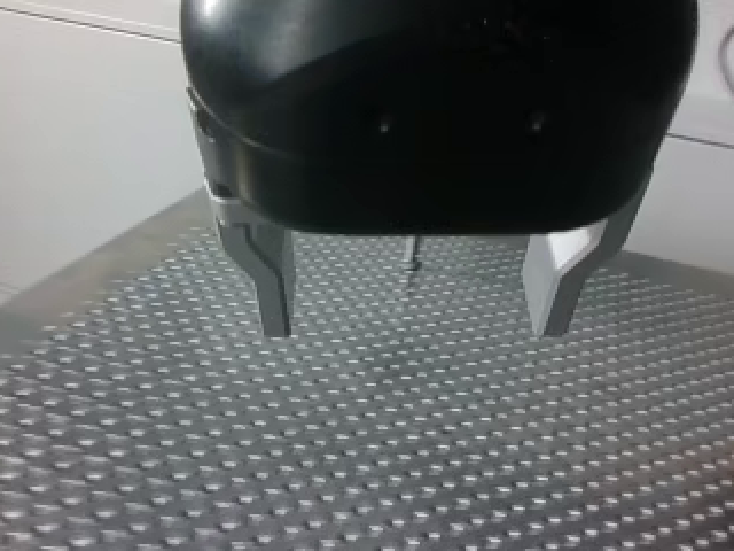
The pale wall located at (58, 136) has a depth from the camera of 152.7 cm.
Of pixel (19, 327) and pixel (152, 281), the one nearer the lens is pixel (19, 327).
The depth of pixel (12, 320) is 49.3 cm.
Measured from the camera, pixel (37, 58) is 144.9 cm away.
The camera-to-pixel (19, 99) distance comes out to 151.7 cm.
